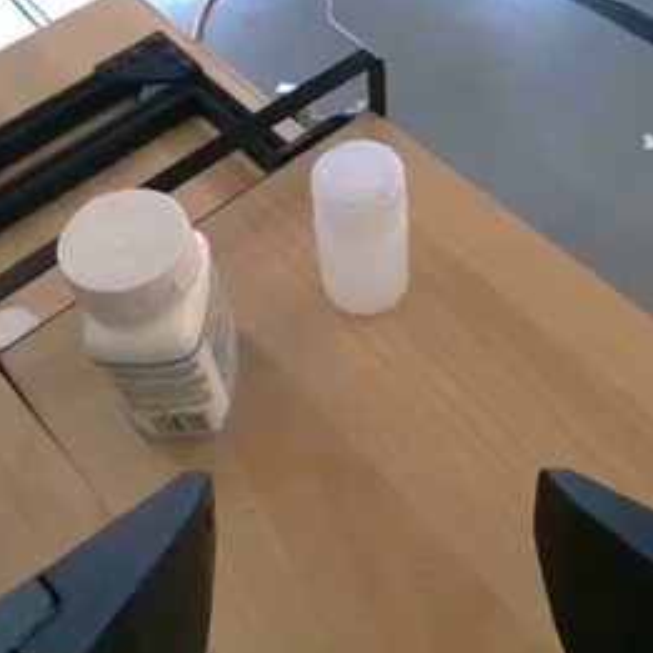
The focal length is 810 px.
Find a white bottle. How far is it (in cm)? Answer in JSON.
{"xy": [131, 248], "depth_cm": 23.3}
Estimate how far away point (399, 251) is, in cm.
29.3
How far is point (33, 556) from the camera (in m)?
0.433
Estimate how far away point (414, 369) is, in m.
0.298
